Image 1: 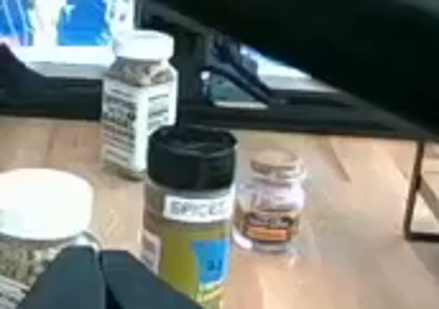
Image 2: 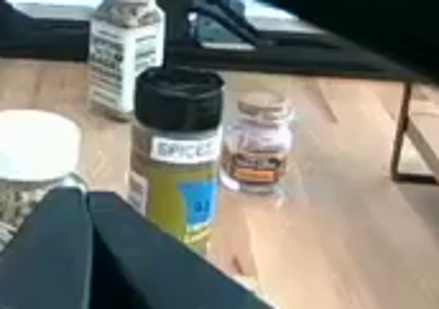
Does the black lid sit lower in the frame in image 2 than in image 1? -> no
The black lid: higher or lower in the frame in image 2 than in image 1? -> higher
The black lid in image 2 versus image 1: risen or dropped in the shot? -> risen
